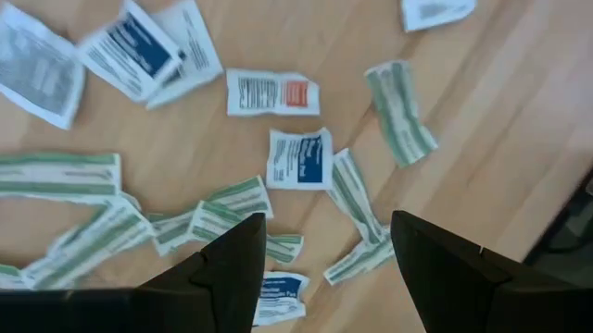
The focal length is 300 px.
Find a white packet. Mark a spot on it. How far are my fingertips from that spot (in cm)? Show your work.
Where the fingertips would meet: pixel (326, 221), depth ≈ 11.0 cm
White packet: pixel (300, 158), depth ≈ 21.7 cm
Forward = object depth − fingertip depth = 21.7 − 11.0 = 10.7 cm
Right of the fingertips ≈ -0.9 cm
Down from the fingertips ≈ -2.7 cm
Straight-line distance = √(forward² + right² + down²) = √(10.7² + (-0.9)² + (-2.7)²) = 11.1 cm
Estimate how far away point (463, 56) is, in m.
0.225
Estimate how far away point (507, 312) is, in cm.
5.4
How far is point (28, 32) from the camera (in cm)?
16.4
